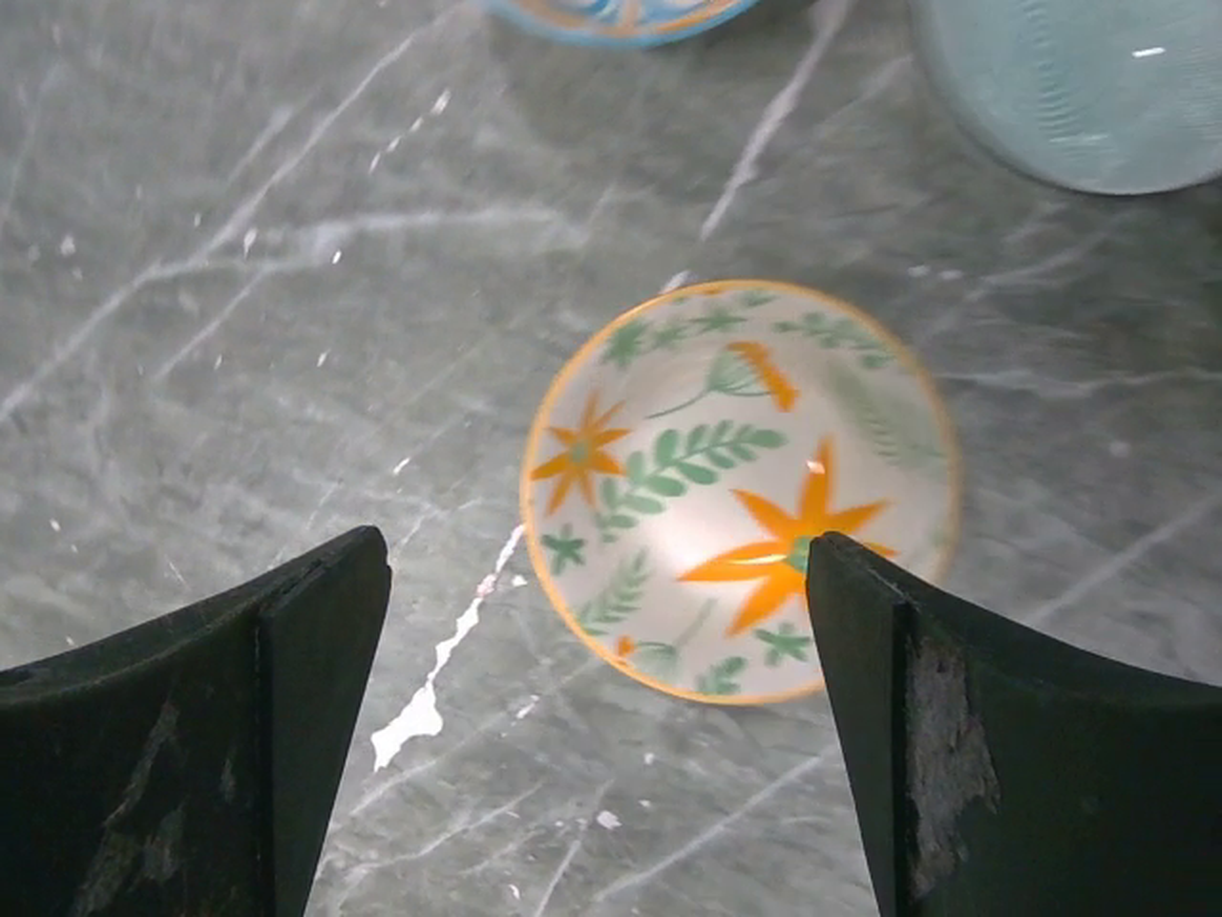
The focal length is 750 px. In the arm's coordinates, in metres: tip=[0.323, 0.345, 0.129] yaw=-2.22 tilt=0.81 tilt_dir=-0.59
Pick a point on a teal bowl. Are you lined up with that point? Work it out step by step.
Teal bowl: at (1070, 86)
Going straight down, the gripper lands at: (636, 479)
Error right in the image ≈ 0.135 m
Error up in the image ≈ 0.124 m
Image right, in the arm's axes = (cos(yaw), sin(yaw)) = (cos(-2.22), sin(-2.22)) = (-0.605, -0.797)
Image up, in the arm's axes = (-sin(yaw), cos(yaw)) = (0.797, -0.605)
Move = error right · image right + error up · image up = 0.135 · (-0.605, -0.797) + 0.124 · (0.797, -0.605) = (0.017, -0.183) m
New position = tip + move = (0.323, 0.345) + (0.017, -0.183) = (0.340, 0.162) m
Length of the move = √(0.017² + (-0.183)²) = 0.184 m
Lined up (within 0.02 m)? 0.184 ≥ 0.02, so no
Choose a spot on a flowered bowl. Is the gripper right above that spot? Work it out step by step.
Flowered bowl: at (741, 490)
Going straight down, the gripper lands at: (636, 479)
Error right in the image ≈ 0.036 m
Error up in the image ≈ -0.004 m
Image right, in the arm's axes = (cos(yaw), sin(yaw)) = (cos(-2.22), sin(-2.22)) = (-0.605, -0.797)
Image up, in the arm's axes = (-sin(yaw), cos(yaw)) = (0.797, -0.605)
Move = error right · image right + error up · image up = 0.036 · (-0.605, -0.797) + (-0.004) · (0.797, -0.605) = (-0.025, -0.026) m
New position = tip + move = (0.323, 0.345) + (-0.025, -0.026) = (0.298, 0.319) m
Length of the move = √((-0.025)² + (-0.026)²) = 0.036 m
Lined up (within 0.02 m)? 0.036 ≥ 0.02, so no
